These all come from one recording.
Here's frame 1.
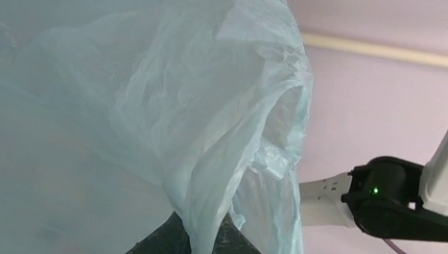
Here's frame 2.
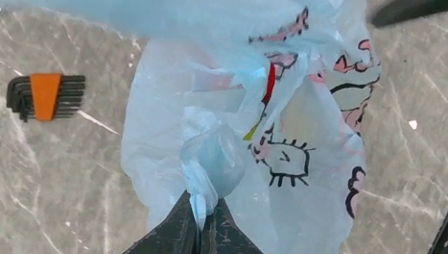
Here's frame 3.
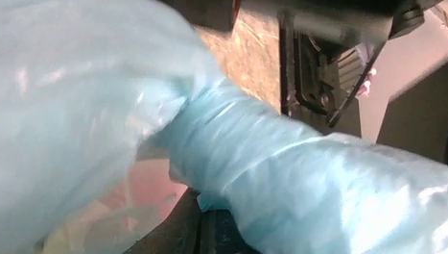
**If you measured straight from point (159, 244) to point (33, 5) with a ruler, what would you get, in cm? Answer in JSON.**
{"value_cm": 5}

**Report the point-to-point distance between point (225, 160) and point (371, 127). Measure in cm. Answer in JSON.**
{"value_cm": 48}

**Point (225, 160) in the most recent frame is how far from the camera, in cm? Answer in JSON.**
{"value_cm": 8}

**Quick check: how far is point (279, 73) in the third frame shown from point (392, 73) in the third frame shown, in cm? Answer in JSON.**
{"value_cm": 26}

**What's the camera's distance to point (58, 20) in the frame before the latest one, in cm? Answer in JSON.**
{"value_cm": 45}

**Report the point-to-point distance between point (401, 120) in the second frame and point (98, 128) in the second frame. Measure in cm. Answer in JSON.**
{"value_cm": 32}

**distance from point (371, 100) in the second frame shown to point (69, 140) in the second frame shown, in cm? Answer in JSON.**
{"value_cm": 32}

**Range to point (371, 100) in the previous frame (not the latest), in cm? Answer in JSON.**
{"value_cm": 44}

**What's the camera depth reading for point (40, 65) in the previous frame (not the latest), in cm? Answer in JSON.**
{"value_cm": 44}

